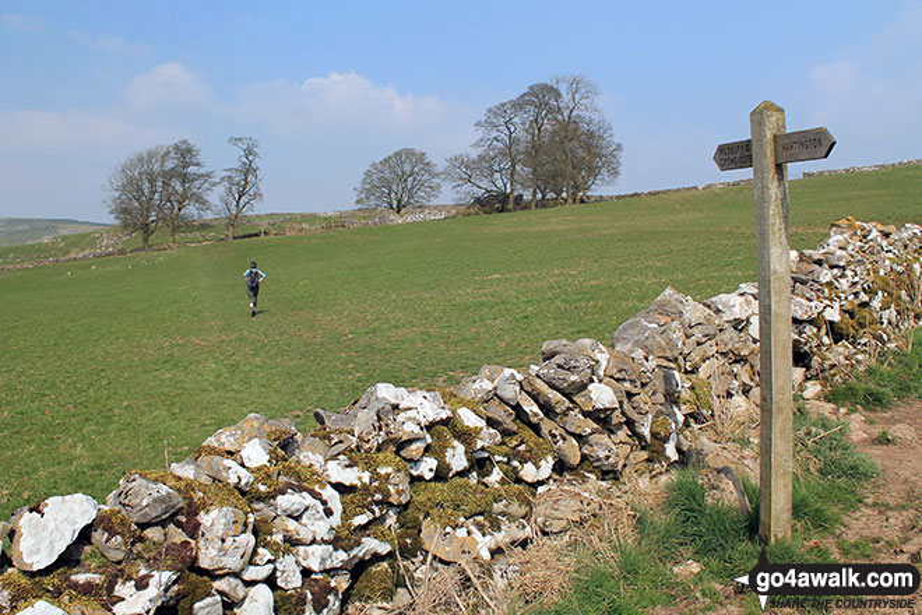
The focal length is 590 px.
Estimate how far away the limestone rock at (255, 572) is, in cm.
382.4
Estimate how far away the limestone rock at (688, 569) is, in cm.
449.4
